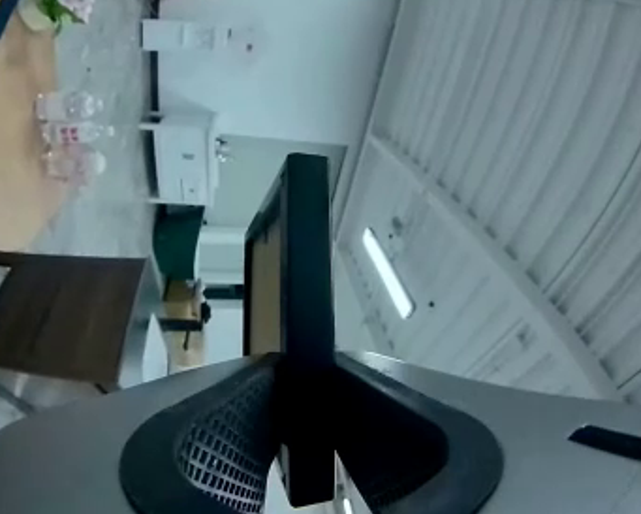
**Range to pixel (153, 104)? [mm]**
Approx. 2596 millimeters.

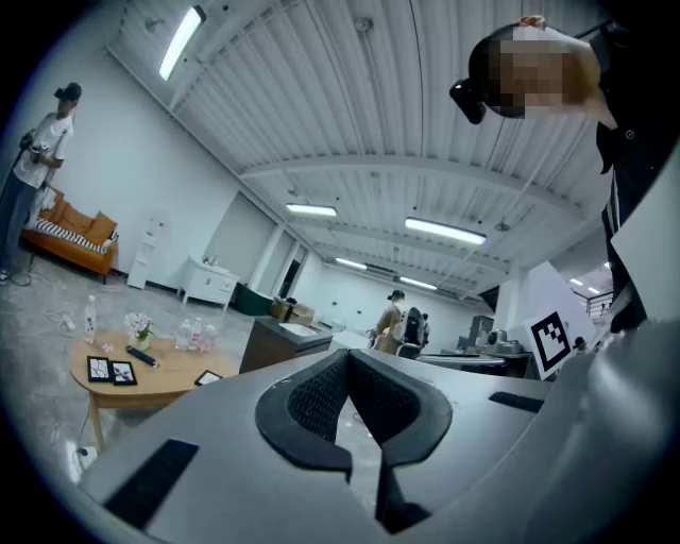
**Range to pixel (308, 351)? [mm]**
Approx. 1231 millimeters.

